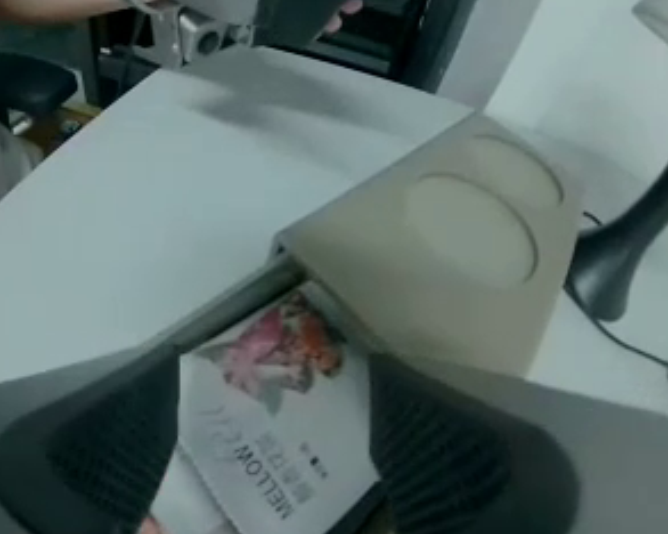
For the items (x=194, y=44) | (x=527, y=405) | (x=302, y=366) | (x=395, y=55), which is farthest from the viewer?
(x=395, y=55)

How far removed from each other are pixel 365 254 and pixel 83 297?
0.155m

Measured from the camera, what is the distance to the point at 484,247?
182 mm

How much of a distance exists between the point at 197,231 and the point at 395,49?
3.490ft

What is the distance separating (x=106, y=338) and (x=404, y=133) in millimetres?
337

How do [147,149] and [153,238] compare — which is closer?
[153,238]

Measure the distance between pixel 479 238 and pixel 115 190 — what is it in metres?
0.237

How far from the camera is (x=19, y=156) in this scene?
0.262 meters

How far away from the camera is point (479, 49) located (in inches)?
20.29

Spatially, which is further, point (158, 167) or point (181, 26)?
point (158, 167)

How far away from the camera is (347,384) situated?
5.91 inches

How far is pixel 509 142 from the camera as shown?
0.261 m

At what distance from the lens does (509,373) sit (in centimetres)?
14.0

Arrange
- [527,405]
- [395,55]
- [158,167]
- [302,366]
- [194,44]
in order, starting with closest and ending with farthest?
[527,405]
[302,366]
[194,44]
[158,167]
[395,55]

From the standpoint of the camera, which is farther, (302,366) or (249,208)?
(249,208)

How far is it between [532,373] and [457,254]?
0.124 metres

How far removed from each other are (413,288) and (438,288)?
0.013m

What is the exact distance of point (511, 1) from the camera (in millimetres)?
409

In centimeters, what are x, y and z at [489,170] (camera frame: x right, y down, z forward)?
(10.8, -6.2, 22.6)

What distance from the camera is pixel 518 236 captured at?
19.6 cm

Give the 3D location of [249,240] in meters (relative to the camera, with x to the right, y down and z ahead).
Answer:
(-0.055, -0.016, 0.223)

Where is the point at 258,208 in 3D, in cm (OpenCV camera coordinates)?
(-5.4, -4.1, 24.1)

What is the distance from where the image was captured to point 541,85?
428mm
